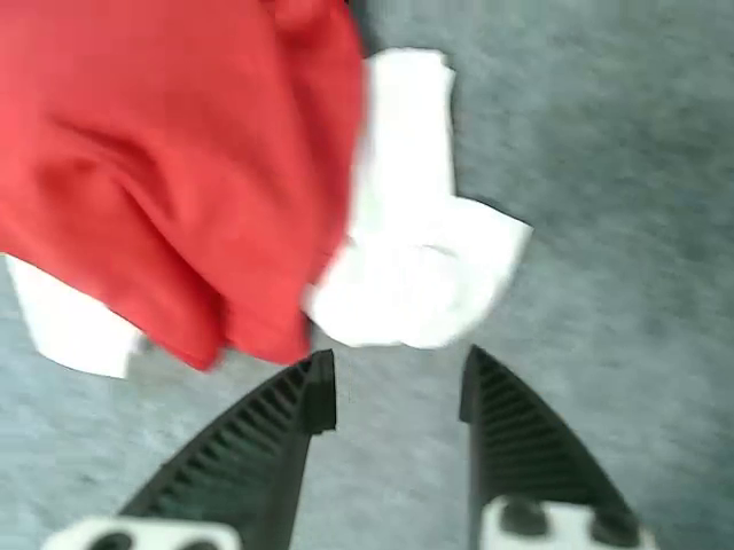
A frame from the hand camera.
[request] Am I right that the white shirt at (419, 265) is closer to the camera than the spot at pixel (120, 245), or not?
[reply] No.
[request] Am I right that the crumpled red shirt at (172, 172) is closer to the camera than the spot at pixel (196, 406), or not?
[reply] Yes.
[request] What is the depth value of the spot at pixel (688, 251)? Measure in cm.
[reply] 22.6 cm or so.
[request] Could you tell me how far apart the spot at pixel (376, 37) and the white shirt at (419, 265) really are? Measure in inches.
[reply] Just about 4.5 in.
